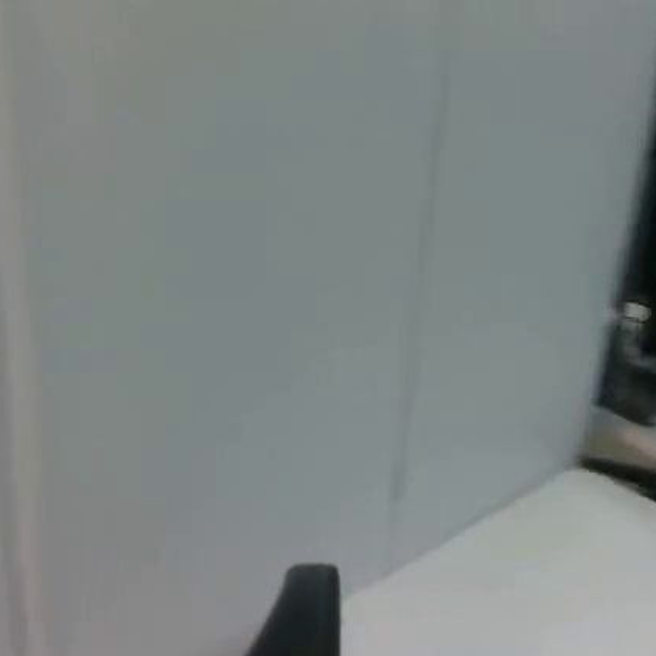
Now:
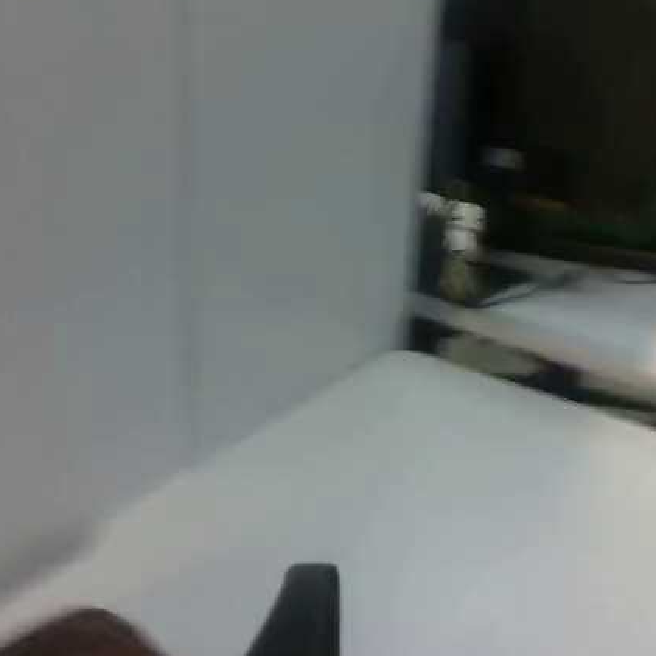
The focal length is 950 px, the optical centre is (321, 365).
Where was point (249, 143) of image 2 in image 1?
[482, 284]
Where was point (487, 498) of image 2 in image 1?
out of view
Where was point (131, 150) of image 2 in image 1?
[387, 295]
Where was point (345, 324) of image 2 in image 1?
[531, 444]
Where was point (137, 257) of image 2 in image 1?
[373, 390]
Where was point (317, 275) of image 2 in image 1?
[516, 400]
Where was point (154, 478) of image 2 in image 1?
[347, 590]
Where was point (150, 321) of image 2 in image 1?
[371, 447]
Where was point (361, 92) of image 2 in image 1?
[584, 231]
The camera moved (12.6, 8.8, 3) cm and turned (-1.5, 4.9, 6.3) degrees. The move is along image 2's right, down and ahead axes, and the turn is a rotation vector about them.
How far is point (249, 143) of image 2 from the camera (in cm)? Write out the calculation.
In image 1: (482, 284)
Lens distortion: small
With the camera's turn undone = (482, 284) rotated by (1.5, -4.9, -6.3) degrees = (389, 247)
Shift in x = 389 - 249 = 140 px
Pixels from centre = 389 - 321 = 68 px
Depth = (focal length × move right - pixels from centre × move ahead) / shift = (950 × 12.6 - 68 × 3) / 140 = (11970 - 204) / 140 = 11766 / 140 = 84.0 cm
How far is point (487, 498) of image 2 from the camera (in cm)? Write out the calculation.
In image 1: out of view, so can't triangulate
Depth ≈ 91.0 cm
